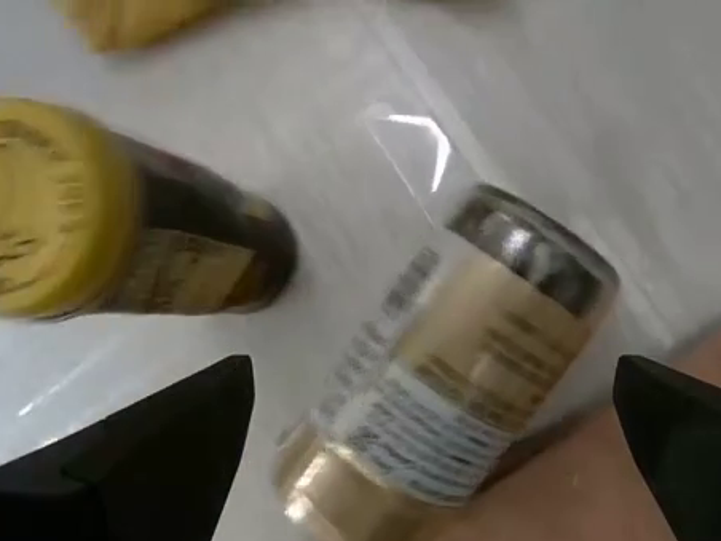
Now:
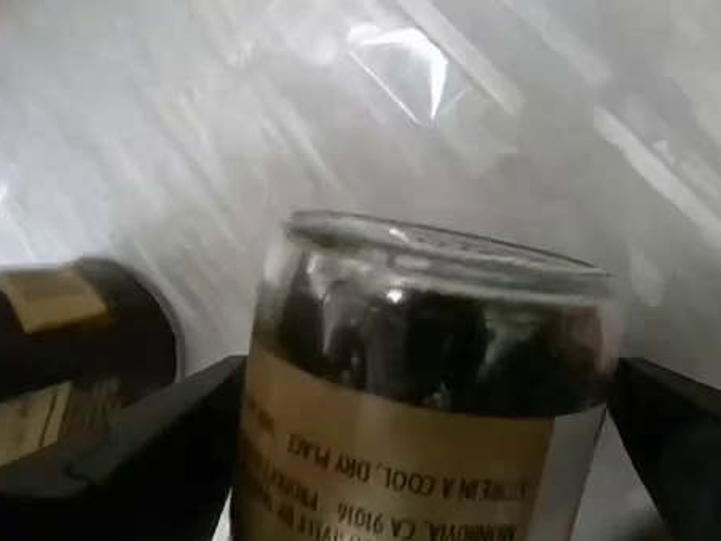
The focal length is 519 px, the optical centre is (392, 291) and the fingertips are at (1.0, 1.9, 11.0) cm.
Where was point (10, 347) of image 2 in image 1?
[235, 217]
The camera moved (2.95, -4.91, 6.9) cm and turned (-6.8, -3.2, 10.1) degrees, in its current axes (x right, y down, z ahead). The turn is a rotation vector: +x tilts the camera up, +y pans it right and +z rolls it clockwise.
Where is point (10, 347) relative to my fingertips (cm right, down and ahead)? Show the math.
Match in image 1: (235, 217)
Lens distortion: small
Without the rotation = (235, 217) rotated by (6.8, 3.2, -10.1) degrees = (247, 181)
Shift in x = 247 - 10 = 237 px
Pixels from centre = 247 - 392 = -145 px
Depth = (focal length * move right - pixels from centre * move ahead) / shift = (519 * 2.95 - (-145) * 6.9) / 237 = (1531.05 - (-1000.5)) / 237 = 2531.55 / 237 = 10.7 cm
Right of the camera = (x - centre x) * depth / focal length = (10 - 392) * 10.7 / 519 = -7.9 cm
Down from the camera = (y - centre y) * depth / focal length = (347 - 291) * 10.7 / 519 = 1.2 cm
From the fingertips = (right, down, depth) - fingertips = (-7.9, 1.2, 10.7) - (1.0, 1.9, 11.0) = (-8.9, -0.7, -0.3) cm
If I closed now, would that point be between the fingertips? no
